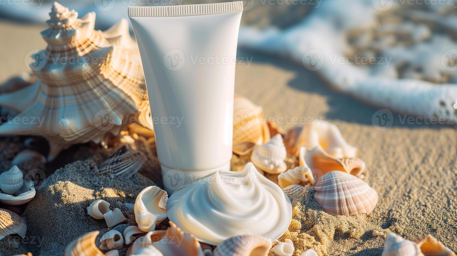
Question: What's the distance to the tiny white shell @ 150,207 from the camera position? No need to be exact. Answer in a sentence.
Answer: I'd estimate 22 cm.

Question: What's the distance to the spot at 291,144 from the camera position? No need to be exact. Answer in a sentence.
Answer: The camera is 31 cm from the spot at 291,144.

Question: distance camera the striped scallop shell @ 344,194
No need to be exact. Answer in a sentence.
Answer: The striped scallop shell @ 344,194 sits about 24 cm away.

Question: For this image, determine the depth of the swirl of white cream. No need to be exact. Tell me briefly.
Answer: 22 cm.

